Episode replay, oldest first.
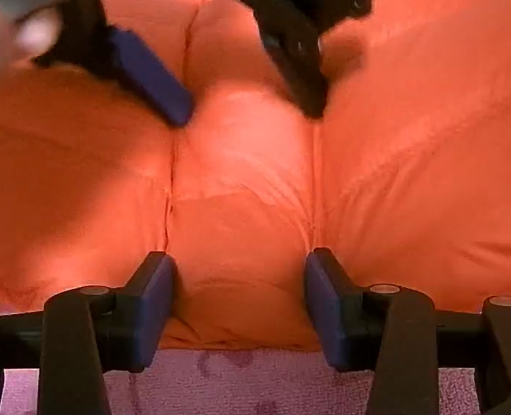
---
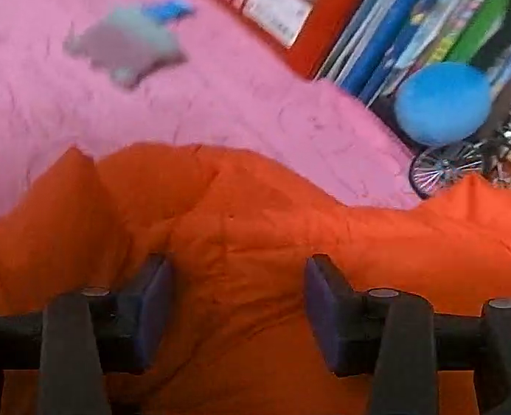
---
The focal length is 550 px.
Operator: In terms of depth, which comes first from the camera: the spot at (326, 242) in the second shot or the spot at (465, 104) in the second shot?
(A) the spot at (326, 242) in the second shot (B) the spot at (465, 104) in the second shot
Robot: (A)
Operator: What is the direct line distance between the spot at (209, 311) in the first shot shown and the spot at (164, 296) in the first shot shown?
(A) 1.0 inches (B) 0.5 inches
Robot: (A)
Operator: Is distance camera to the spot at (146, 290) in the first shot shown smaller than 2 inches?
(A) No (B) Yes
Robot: (A)
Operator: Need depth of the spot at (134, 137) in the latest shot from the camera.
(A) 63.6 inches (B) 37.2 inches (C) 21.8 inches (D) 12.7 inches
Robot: (D)
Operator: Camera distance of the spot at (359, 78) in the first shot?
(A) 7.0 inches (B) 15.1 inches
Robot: (A)
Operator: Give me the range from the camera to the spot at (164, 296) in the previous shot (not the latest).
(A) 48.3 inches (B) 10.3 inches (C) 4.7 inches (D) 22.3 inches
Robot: (C)
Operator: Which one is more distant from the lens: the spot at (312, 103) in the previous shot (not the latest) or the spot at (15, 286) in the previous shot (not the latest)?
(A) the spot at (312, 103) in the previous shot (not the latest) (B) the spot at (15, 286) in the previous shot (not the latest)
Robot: (A)
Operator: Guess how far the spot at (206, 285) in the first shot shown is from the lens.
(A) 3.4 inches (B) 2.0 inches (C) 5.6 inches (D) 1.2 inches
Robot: (C)
